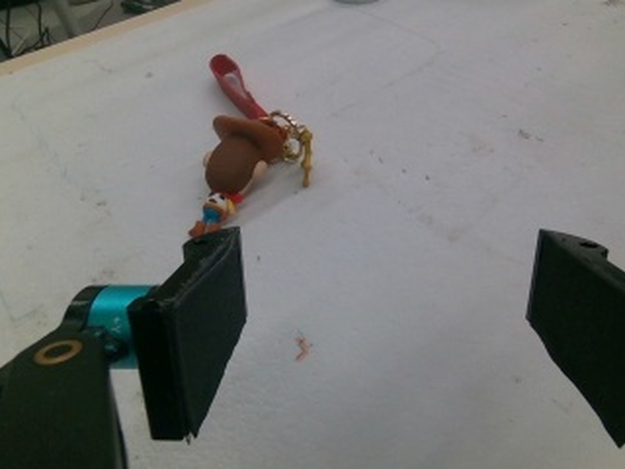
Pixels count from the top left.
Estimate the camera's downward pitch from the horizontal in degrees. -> 49
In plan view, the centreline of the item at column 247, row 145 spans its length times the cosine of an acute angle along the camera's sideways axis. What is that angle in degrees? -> 86
